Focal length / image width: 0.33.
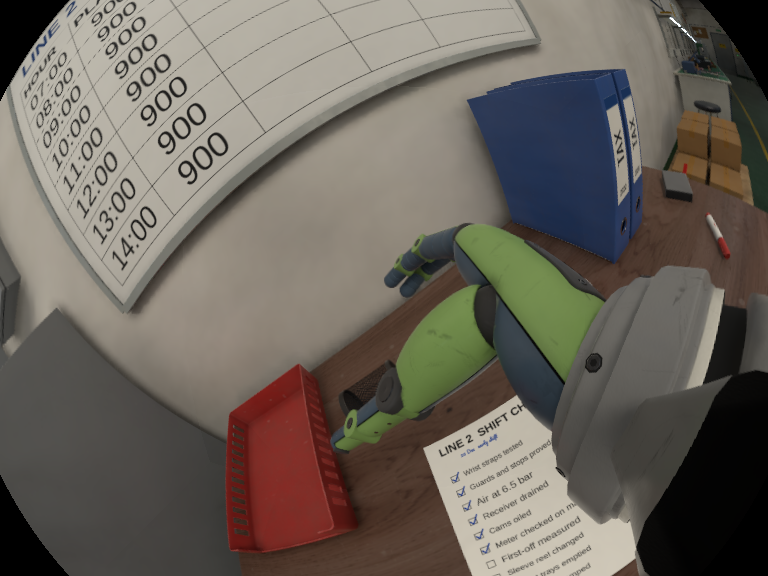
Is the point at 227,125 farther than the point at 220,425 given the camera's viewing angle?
No

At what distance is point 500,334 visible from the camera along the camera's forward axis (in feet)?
0.22

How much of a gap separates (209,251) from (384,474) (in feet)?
1.57

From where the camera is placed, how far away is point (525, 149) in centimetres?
37.5

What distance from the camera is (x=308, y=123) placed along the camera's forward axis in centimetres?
35.2

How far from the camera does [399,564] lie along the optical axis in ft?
0.63

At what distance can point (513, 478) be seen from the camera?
225 mm

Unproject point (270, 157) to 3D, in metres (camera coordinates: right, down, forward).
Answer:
(-0.186, -0.214, 0.356)

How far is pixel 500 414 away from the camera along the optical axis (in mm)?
298

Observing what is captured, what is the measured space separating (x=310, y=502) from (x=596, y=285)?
0.61 metres

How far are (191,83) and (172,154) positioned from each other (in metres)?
0.13

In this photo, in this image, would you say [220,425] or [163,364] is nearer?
[163,364]

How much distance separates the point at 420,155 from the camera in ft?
1.50

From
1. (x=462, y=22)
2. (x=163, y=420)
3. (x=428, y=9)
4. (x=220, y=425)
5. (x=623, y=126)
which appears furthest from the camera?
(x=220, y=425)

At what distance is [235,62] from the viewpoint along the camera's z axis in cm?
25.8

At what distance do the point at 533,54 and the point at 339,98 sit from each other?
0.58 metres

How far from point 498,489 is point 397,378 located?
276 millimetres

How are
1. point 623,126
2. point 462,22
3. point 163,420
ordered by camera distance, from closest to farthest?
1. point 623,126
2. point 462,22
3. point 163,420

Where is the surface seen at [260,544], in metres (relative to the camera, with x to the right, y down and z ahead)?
(-0.229, 0.475, 0.264)

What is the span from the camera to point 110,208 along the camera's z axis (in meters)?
0.27

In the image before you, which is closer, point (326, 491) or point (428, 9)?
point (326, 491)

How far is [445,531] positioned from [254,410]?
0.50m

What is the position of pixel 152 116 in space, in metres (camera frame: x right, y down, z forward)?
(-0.396, -0.293, 0.239)
